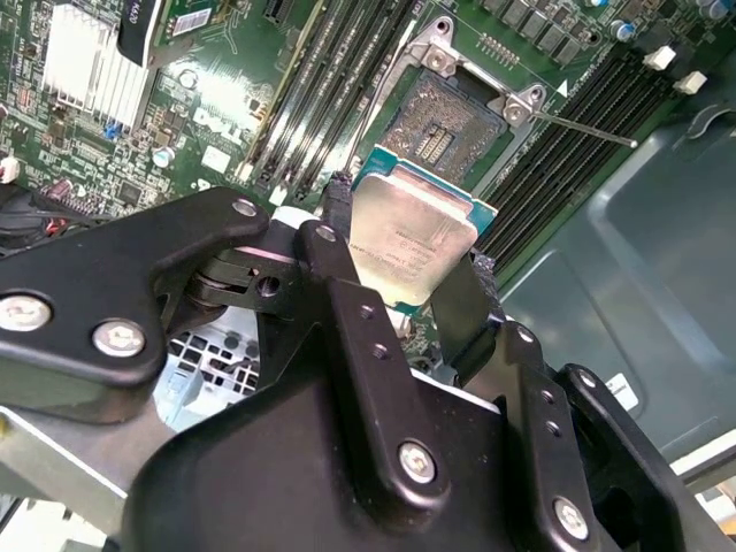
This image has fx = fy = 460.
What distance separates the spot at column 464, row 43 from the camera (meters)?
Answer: 0.21 meters
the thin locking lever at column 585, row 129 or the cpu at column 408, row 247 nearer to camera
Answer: The cpu
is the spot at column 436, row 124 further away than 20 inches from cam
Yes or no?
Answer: No
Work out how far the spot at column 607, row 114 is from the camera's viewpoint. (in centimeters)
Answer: 22 centimeters
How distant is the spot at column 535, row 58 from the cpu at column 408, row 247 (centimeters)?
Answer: 13 centimeters
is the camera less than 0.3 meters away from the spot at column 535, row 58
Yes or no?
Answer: Yes
